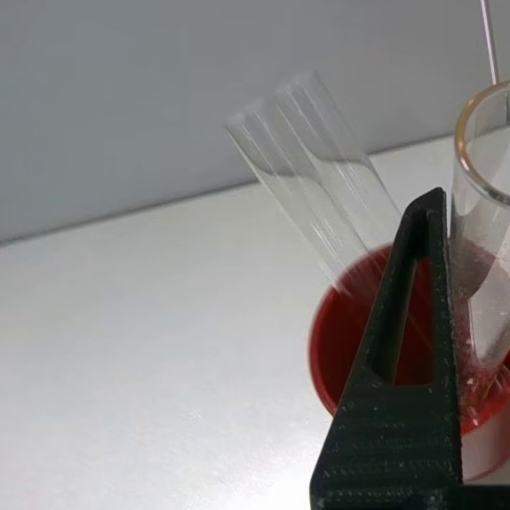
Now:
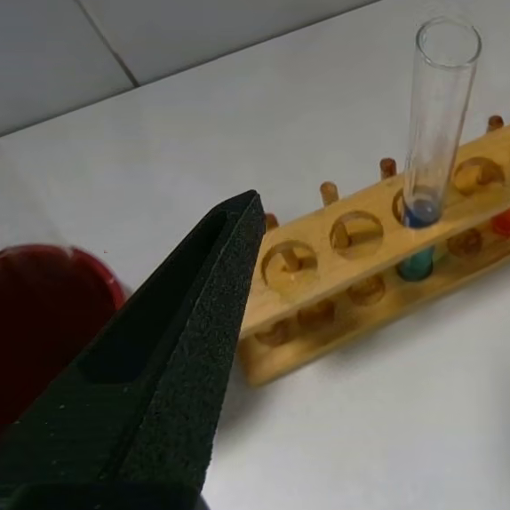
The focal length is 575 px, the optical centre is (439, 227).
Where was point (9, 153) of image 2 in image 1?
[382, 170]
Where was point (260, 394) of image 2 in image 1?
out of view
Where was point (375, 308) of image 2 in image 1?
out of view
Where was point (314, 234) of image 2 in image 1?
out of view
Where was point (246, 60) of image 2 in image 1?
out of view
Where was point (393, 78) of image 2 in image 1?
out of view
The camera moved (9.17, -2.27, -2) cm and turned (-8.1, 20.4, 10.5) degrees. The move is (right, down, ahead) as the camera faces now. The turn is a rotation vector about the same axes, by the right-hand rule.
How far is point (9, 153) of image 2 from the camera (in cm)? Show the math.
Match in image 1: (382, 170)
Lens distortion: too large to triangulate
Estimated depth ≈ 35.4 cm
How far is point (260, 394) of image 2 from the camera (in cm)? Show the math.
Match in image 1: out of view, so can't triangulate
Estimated depth ≈ 29.7 cm
